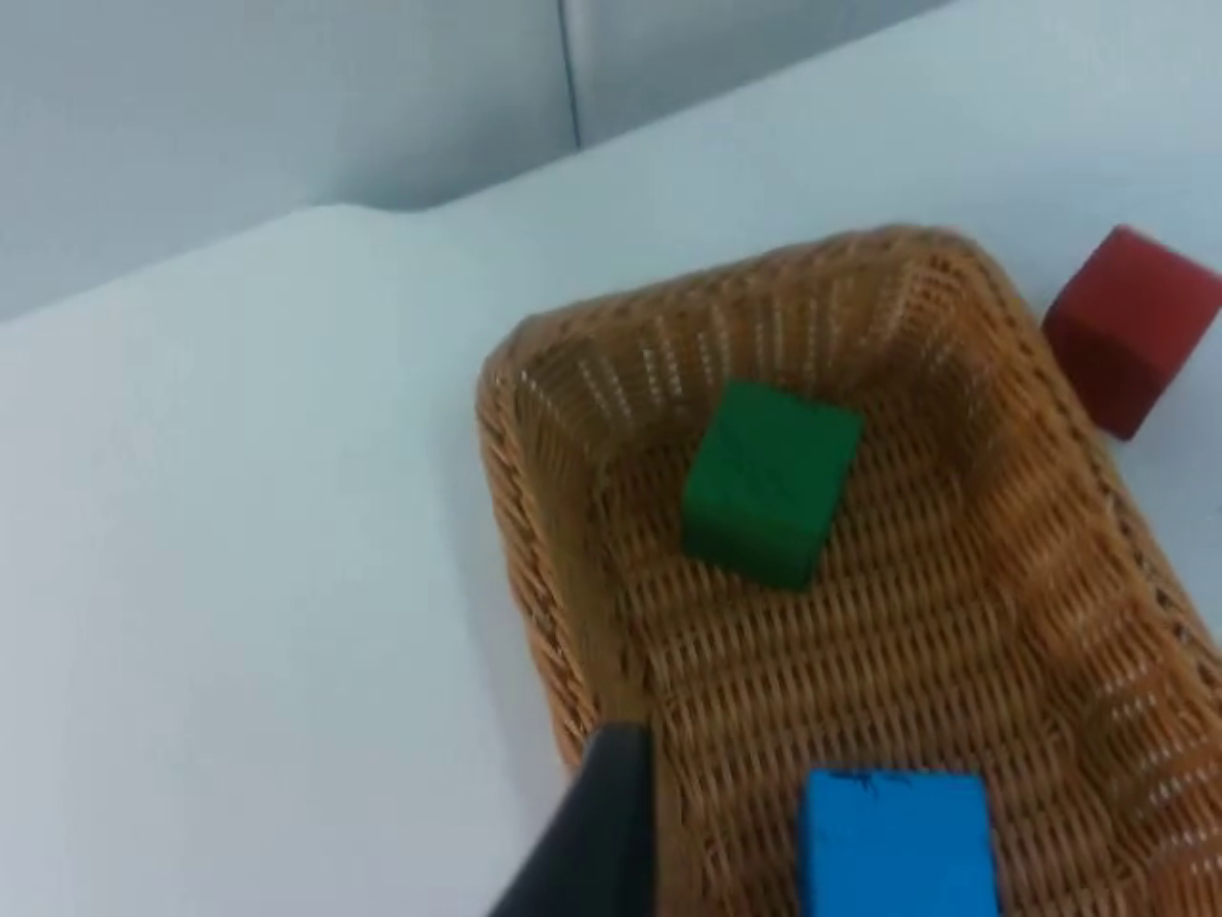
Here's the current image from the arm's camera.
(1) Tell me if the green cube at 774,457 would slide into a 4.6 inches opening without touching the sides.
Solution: yes
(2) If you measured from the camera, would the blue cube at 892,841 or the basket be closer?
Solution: blue cube
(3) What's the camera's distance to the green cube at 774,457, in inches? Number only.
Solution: 15.5
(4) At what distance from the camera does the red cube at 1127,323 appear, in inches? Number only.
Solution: 16.8
